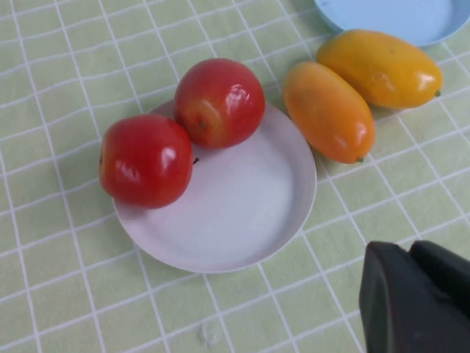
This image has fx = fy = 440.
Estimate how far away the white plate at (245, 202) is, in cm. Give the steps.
True size ≈ 17.5 cm
Edge pixels: (152, 255), (310, 149)
Apparent size = √((310 - 152)² + (255 - 149)²) = 190 px
Depth = focal length · true size / apparent size = 440 · 17.5 / 190 = 40.5 cm
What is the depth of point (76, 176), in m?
0.44
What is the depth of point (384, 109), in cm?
46.2
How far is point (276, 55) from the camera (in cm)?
49.8
